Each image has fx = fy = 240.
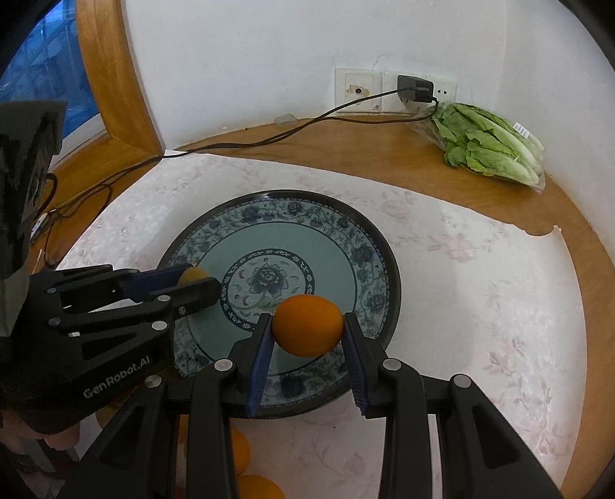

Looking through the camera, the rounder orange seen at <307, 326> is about 4.0 in away.
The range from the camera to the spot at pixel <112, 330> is 2.7 in.
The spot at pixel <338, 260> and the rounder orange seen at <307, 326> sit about 3.1 in from each other.
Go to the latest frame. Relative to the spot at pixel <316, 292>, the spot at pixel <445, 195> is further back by 3.0 in.
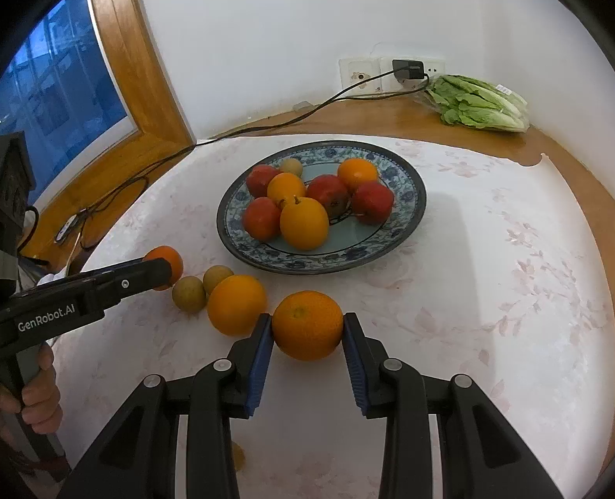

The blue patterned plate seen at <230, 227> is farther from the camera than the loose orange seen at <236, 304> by 2.6 in.
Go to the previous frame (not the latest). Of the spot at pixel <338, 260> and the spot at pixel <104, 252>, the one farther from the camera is the spot at pixel <104, 252>.
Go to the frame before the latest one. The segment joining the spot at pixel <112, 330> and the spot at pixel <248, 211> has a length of 6.0 in.
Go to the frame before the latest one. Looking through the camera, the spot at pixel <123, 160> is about 13.3 in away.
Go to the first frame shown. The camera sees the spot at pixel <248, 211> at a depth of 8.0 in.
